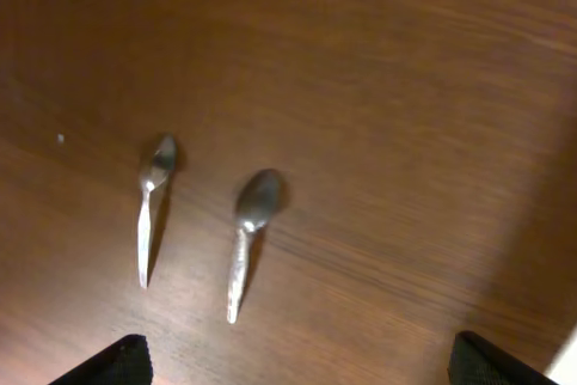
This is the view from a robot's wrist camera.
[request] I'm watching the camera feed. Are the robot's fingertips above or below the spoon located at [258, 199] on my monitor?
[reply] below
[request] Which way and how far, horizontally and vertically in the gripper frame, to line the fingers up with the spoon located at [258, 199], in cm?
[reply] left by 3.0 / down by 3.3
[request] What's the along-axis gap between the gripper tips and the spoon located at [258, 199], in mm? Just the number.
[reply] 170
